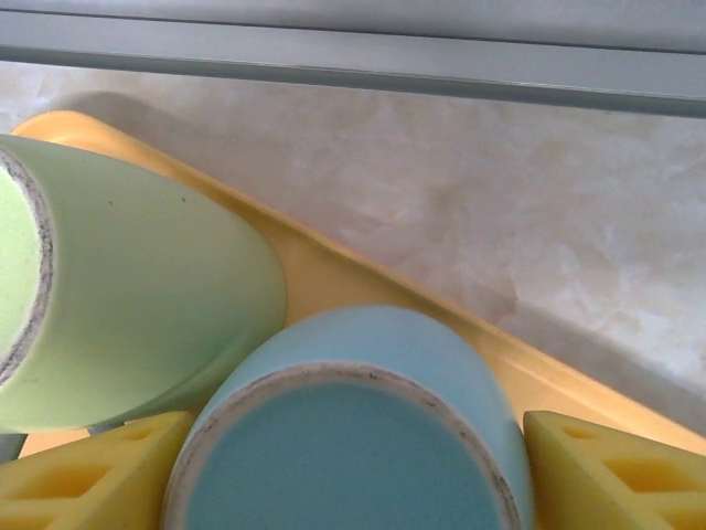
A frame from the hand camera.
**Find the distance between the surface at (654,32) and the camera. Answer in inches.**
Looks like 7.3 inches.

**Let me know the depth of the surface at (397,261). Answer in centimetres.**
The depth is 17.7 centimetres.

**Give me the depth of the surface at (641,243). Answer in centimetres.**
16.5 centimetres or so.

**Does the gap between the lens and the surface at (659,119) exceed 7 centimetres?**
Yes

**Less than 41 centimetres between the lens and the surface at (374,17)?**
Yes

